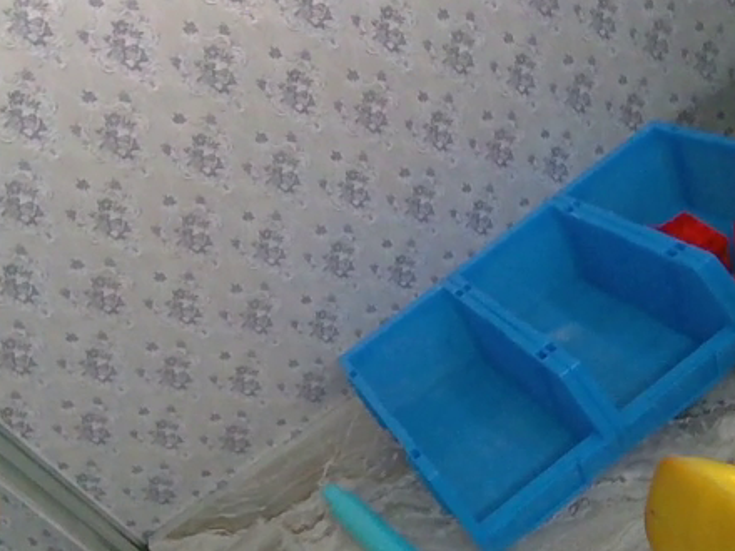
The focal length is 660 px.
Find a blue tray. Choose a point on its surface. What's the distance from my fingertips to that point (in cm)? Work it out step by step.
Where the fingertips would meet: at (316, 498), depth: about 9.3 cm
Blue tray: at (590, 324), depth: about 71.7 cm
Forward = object depth - fingertip depth = 71.7 - 9.3 = 62.4 cm
Right of the fingertips: about 30.9 cm
Down from the fingertips: about 4.5 cm
Straight-line distance = sqrt(forward^2 + right^2 + down^2) = sqrt(62.4^2 + 30.9^2 + 4.5^2) = 69.8 cm
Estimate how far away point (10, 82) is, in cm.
59.9
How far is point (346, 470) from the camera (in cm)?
74.2
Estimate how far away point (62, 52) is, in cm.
60.2
